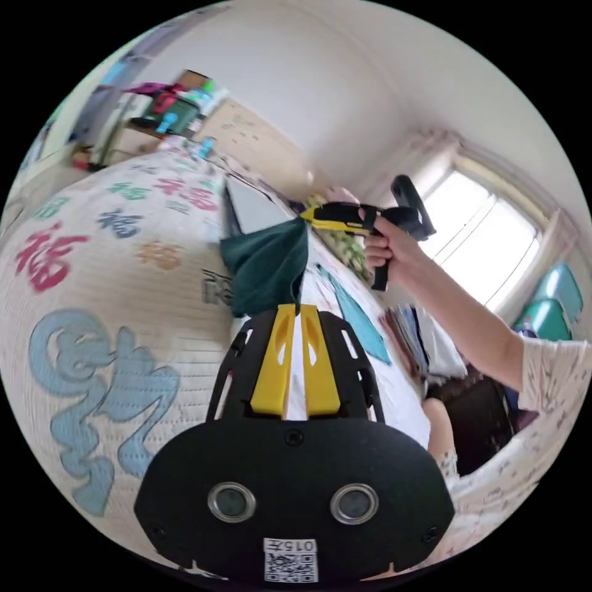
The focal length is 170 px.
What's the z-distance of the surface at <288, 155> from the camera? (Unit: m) Around 3.60 m.
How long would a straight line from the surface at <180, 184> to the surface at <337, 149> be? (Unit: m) Around 4.80 m.
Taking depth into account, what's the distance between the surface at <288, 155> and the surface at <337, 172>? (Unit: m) Around 1.56 m.
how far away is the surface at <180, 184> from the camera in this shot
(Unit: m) Around 0.96 m.
